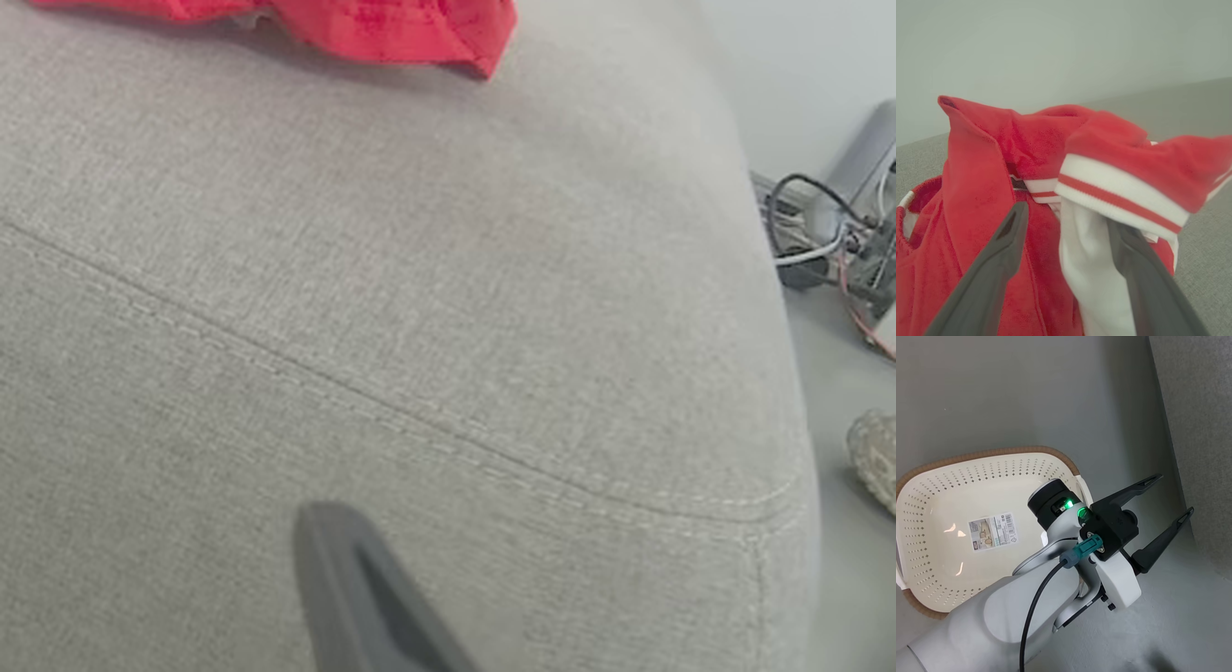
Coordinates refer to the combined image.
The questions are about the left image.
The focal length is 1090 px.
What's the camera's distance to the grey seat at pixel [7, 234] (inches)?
10.8 in.
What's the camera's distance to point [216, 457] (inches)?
10.8 in.
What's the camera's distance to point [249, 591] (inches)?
10.8 in.
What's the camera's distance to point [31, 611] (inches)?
11.0 in.
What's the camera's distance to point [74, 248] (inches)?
10.9 in.
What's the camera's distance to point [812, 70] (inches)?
64.6 in.
